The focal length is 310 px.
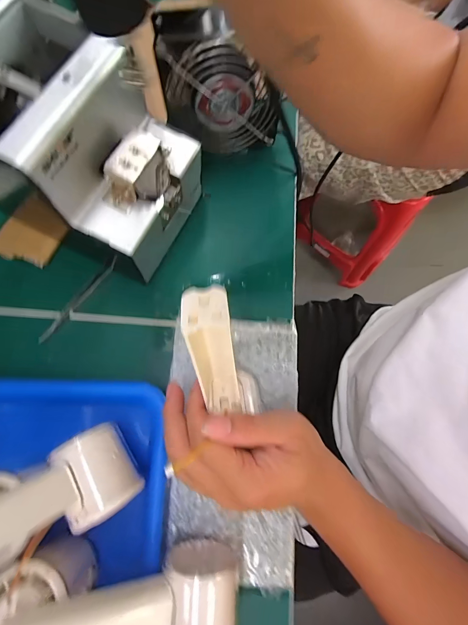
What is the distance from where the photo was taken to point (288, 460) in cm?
20.7

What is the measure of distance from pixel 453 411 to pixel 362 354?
147 mm

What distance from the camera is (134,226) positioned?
0.25 meters

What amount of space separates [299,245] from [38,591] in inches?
36.87

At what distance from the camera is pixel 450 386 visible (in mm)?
245

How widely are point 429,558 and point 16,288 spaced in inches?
17.87

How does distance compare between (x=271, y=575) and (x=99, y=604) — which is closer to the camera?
(x=99, y=604)

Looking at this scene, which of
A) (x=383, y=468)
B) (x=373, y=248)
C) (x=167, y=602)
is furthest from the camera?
(x=373, y=248)

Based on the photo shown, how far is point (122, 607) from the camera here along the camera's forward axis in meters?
0.20

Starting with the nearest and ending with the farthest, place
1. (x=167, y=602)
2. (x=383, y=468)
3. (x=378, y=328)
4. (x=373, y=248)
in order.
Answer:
(x=167, y=602), (x=383, y=468), (x=378, y=328), (x=373, y=248)

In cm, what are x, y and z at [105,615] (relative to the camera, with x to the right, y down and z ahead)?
(-8.2, 19.2, 19.5)

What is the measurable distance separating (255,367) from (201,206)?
0.19 metres

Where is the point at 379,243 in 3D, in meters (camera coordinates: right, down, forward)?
(0.439, -0.207, 0.921)

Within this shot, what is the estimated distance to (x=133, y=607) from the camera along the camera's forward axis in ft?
0.66

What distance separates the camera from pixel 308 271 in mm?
1024

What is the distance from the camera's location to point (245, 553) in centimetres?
26.3

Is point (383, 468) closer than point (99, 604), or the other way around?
point (99, 604)

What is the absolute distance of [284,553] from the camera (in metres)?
0.26

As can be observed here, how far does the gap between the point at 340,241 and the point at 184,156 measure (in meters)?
0.99

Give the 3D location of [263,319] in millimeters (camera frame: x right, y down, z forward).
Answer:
(30, 8, 313)

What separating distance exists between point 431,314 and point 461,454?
110 mm

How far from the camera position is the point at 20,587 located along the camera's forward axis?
0.20m

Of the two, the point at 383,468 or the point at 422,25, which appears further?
the point at 383,468
